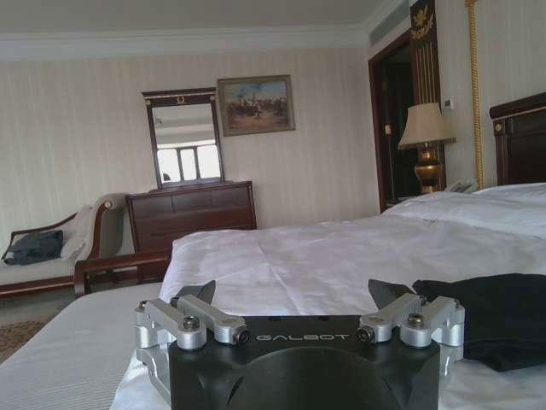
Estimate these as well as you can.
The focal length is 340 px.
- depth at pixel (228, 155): 12.0ft
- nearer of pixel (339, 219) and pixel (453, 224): pixel (453, 224)
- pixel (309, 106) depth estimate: 12.5ft
